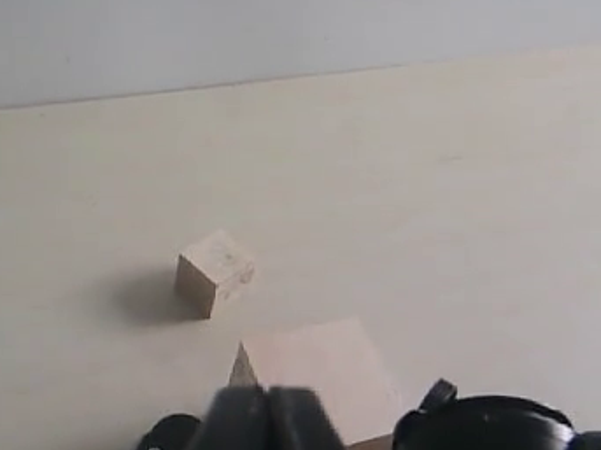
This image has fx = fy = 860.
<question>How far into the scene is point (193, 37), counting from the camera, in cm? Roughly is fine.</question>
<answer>75 centimetres</answer>
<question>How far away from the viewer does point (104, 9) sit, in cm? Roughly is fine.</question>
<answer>69 centimetres</answer>
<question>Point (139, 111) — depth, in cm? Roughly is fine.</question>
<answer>76 centimetres</answer>
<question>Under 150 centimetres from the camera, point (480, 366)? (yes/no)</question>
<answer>Yes</answer>
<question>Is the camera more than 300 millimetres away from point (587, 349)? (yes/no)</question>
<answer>Yes</answer>
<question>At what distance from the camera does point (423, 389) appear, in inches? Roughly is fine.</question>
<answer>24 inches</answer>
